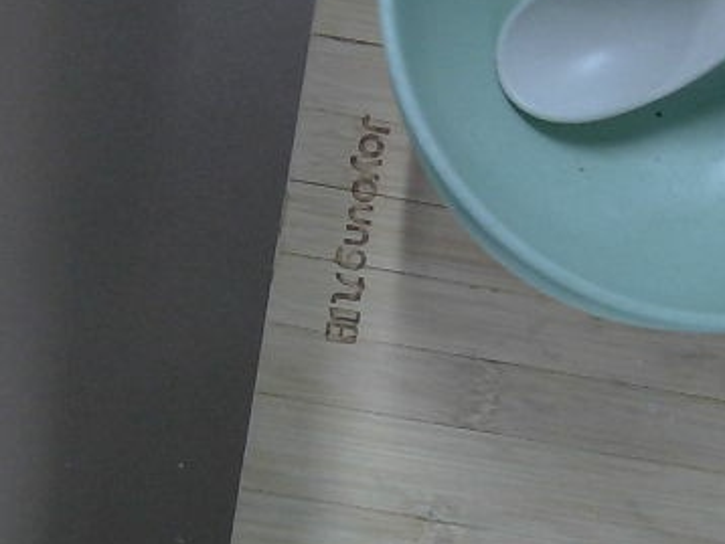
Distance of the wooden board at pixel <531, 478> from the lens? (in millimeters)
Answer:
About 287 mm.
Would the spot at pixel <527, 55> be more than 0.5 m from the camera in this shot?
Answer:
No.
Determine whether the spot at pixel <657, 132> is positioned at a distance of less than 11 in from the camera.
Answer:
Yes.
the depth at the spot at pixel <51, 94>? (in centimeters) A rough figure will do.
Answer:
About 32 cm.
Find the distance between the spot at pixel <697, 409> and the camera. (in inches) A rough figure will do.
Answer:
About 11 in.
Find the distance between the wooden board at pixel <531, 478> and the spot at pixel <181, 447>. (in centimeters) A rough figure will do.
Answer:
About 12 cm.
